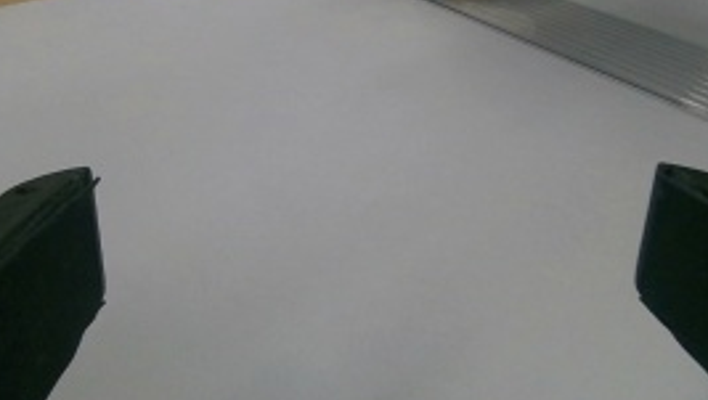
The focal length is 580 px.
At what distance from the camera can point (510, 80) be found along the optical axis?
12.74 inches

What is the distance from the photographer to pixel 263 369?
167 millimetres

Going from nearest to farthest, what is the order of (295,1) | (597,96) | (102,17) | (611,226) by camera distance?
(611,226)
(597,96)
(102,17)
(295,1)

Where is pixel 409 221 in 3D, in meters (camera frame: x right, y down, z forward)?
(0.021, 0.008, 0.223)

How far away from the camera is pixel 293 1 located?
0.39 metres

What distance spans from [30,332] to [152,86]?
0.24 m

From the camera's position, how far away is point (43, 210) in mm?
73

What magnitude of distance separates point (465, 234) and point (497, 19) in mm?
221

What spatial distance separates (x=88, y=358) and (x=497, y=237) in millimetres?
145

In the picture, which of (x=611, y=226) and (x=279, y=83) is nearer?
(x=611, y=226)

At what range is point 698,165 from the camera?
27.4cm

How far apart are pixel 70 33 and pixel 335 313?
25.5cm

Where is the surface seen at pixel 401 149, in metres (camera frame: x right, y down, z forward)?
(0.021, -0.023, 0.261)

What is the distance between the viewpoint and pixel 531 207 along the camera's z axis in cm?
23.7

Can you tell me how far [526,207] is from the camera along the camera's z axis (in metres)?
0.24

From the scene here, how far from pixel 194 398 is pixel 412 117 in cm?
17.2

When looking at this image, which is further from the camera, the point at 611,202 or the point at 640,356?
the point at 611,202

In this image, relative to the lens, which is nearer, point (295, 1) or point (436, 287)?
point (436, 287)

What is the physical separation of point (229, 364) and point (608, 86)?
264mm

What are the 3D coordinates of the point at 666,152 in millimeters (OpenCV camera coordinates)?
(145, -23, 279)

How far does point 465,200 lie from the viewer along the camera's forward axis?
0.24m

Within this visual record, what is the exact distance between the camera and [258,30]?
350 millimetres

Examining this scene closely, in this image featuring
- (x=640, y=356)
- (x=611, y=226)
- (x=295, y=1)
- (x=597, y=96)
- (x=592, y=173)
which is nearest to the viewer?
(x=640, y=356)
